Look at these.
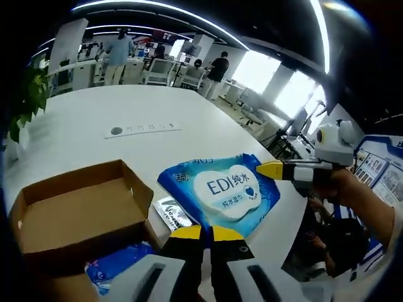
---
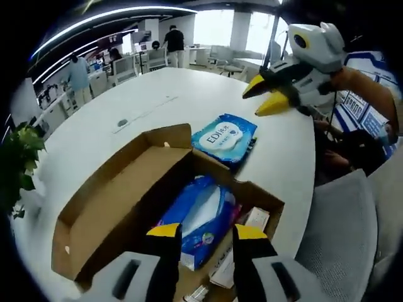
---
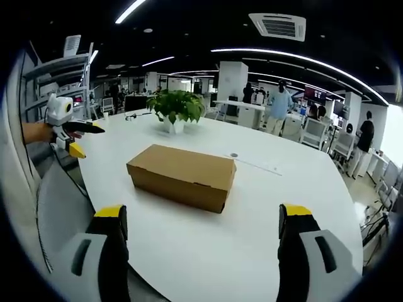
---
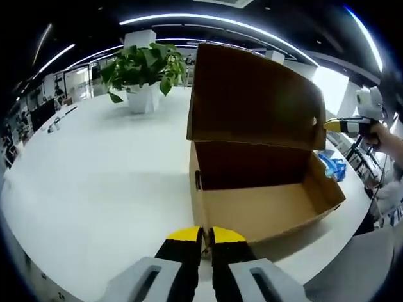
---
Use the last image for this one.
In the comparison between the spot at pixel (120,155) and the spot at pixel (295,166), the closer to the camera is the spot at pixel (295,166).
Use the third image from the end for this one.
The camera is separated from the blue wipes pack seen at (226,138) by 0.28 m.
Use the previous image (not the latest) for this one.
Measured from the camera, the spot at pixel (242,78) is 5.02 m away.
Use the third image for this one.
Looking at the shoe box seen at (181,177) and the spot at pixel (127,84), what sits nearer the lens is the shoe box seen at (181,177).
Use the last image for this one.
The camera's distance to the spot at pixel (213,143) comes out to 0.21 m.
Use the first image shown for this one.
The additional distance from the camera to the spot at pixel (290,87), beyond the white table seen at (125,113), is 2.54 m.
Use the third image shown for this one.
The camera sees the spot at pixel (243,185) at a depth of 0.43 m.
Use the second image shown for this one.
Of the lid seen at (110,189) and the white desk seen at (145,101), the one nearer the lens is the lid.
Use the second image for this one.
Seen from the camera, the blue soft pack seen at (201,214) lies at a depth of 0.17 m.
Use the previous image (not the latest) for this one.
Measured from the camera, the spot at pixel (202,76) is 5.51 m away.
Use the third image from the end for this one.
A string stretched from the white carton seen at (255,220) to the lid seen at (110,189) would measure 0.25 m.
